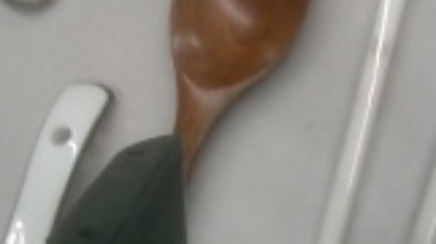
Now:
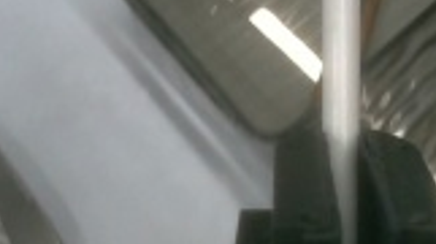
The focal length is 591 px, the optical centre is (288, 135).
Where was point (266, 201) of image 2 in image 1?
out of view
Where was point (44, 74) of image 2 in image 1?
out of view
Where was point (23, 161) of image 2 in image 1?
out of view
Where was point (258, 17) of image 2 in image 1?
out of view
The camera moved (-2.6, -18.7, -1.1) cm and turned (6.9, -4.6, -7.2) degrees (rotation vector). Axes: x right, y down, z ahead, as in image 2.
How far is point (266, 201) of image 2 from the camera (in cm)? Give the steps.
Match in image 1: out of view, so can't triangulate
Estimated depth ≈ 26.2 cm
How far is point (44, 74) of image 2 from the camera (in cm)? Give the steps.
Match in image 1: out of view, so can't triangulate
Estimated depth ≈ 30.8 cm
